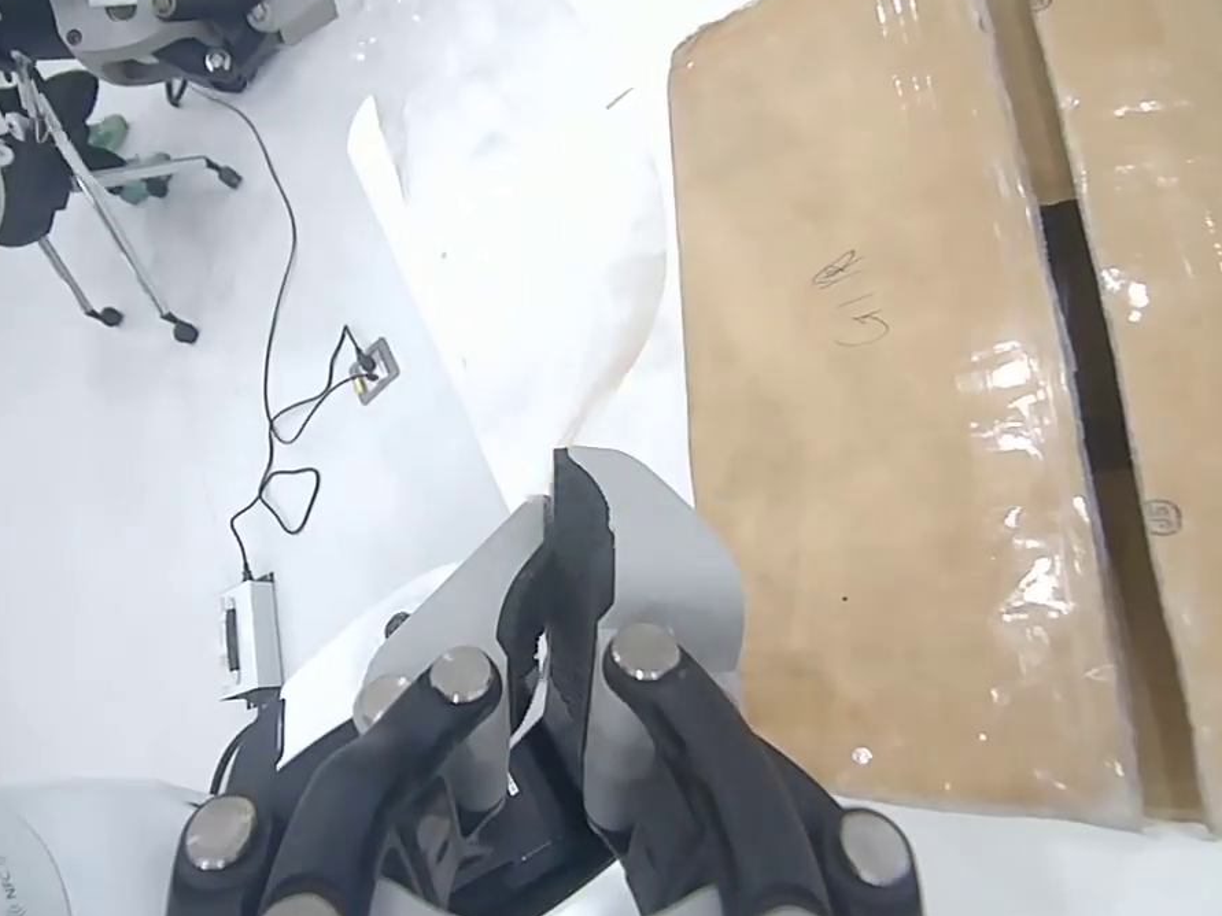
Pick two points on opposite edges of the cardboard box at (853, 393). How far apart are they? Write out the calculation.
True span ≈ 11.8 cm
Endpoints: (690, 424), (1063, 355)
Span in the image = √((1063 - 690)² + (424 - 355)²) = 379 px
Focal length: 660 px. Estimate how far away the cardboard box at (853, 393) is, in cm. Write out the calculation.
Distance = focal length · true span / span in the image = 660 · 11.8 / 379 = 20.5 cm
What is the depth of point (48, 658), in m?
1.780
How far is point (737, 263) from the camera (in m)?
0.248
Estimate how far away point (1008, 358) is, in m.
0.190
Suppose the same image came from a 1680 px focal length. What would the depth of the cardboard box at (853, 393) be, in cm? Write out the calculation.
Distance = focal length · true span / span in the image = 1680 · 11.8 / 379 = 52.3 cm
